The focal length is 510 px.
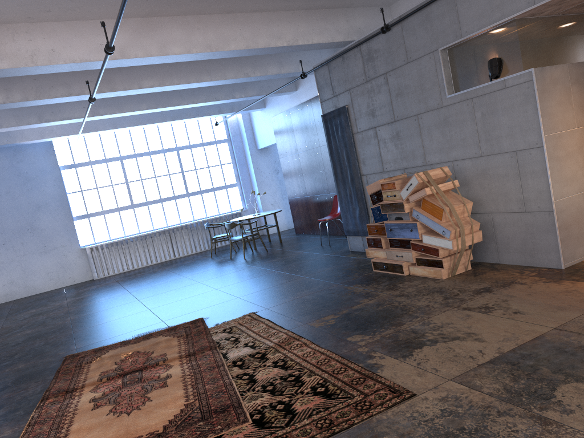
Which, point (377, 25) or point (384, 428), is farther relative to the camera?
point (377, 25)

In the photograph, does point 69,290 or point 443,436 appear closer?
point 443,436

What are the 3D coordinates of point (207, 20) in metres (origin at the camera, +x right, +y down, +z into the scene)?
(-1.47, -2.89, 6.96)

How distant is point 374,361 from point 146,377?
218 centimetres

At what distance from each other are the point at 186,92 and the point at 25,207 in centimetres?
528

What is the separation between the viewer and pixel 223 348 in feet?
16.7

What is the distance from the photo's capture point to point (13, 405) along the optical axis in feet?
15.7

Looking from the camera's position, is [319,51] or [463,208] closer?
[463,208]

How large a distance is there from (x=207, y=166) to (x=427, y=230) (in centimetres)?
959

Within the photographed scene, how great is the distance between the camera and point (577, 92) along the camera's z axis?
552 centimetres

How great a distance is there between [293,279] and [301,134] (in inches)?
205

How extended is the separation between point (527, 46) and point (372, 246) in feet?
10.7

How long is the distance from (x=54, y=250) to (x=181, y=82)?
6.63m

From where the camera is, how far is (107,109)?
9.92m

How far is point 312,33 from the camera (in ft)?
25.3

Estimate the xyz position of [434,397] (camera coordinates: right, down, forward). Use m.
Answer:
(0.78, 1.08, 3.26)

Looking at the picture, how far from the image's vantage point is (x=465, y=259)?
613cm

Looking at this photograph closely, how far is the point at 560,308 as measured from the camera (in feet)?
14.2

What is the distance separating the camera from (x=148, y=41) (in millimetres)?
6604

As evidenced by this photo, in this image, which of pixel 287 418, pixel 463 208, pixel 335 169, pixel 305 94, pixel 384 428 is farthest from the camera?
pixel 305 94

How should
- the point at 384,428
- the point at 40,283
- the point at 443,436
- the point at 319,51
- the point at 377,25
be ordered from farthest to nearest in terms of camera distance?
1. the point at 40,283
2. the point at 319,51
3. the point at 377,25
4. the point at 384,428
5. the point at 443,436

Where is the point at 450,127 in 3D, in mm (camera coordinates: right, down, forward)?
(1734, -1296, 6381)

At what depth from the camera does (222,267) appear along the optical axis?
34.4ft
